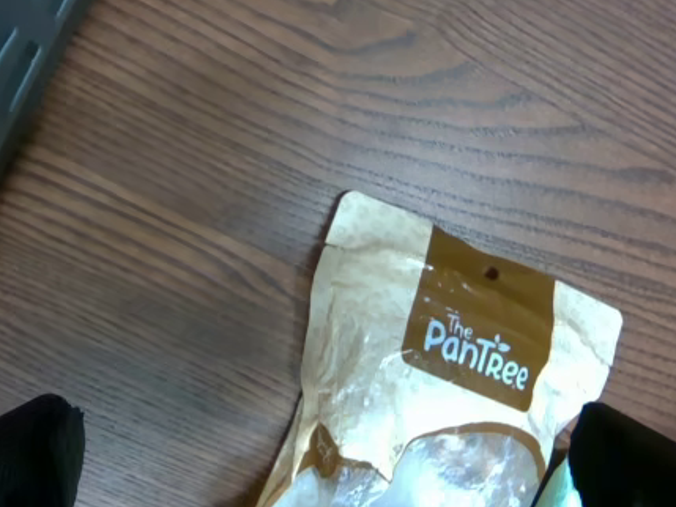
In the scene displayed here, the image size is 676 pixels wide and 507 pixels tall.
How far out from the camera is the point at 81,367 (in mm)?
228

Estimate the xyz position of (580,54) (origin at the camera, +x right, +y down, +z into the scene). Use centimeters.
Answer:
(11.5, -9.5, 24.4)

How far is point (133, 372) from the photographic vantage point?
0.231 meters

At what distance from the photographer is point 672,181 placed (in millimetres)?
256

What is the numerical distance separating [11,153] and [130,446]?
14.1cm

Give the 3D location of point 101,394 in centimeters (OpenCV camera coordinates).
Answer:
(-10.8, 6.5, 23.1)

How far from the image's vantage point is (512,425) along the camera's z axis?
0.226m

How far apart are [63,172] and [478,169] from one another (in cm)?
18.8

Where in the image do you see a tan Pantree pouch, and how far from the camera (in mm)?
(446, 372), 215 mm

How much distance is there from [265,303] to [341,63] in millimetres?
114

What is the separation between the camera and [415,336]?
0.213 m

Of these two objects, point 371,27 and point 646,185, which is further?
point 646,185

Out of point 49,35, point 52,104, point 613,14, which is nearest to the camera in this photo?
point 49,35

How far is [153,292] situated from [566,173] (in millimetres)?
202

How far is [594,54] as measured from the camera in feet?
0.803

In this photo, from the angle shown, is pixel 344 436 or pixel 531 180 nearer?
pixel 344 436

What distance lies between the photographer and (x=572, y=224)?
0.827 feet

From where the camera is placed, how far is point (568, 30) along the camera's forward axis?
242mm
